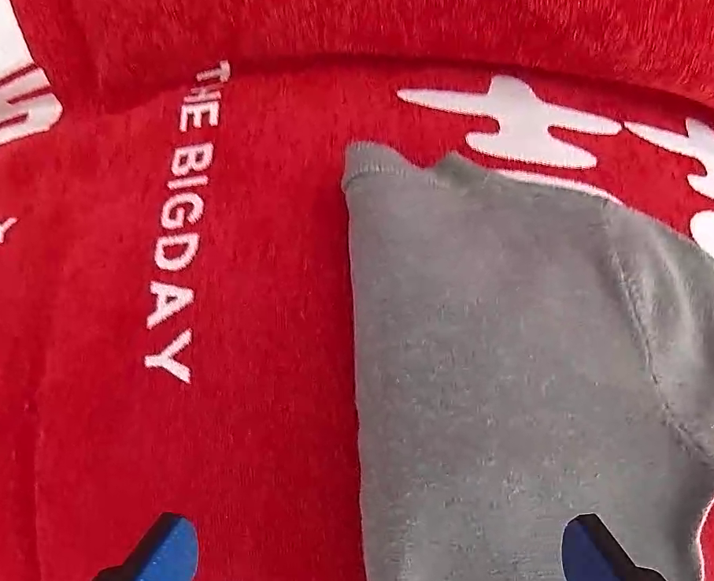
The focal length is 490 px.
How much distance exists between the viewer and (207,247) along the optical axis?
32.1 centimetres

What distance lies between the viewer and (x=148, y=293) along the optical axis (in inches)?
12.35

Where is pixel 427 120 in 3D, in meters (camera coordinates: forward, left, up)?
(0.357, -0.052, 0.132)

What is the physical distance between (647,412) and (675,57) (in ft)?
0.905

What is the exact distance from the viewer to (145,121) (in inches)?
14.96

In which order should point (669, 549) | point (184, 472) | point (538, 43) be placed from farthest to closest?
point (538, 43)
point (184, 472)
point (669, 549)

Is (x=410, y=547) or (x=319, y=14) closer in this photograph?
(x=410, y=547)

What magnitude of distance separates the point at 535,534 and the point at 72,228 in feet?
1.323

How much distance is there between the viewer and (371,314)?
0.250 meters

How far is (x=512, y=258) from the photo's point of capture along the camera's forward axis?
10.15 inches

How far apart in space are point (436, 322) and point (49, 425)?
285 millimetres

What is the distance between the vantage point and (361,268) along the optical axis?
0.861ft

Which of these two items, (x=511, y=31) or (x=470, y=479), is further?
(x=511, y=31)

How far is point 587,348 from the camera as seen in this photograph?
236mm

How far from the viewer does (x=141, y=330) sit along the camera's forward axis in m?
0.304

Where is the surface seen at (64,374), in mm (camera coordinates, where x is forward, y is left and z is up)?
(310, 217, -52)

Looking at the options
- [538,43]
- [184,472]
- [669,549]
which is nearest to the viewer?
[669,549]

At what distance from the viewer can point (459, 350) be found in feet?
0.767

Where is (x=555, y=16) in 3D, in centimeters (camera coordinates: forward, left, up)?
(28.7, -13.4, 20.2)

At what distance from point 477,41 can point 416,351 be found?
0.848 ft

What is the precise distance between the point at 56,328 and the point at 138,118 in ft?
0.627

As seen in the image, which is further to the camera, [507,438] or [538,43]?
[538,43]

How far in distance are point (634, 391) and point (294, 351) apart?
19.7 centimetres
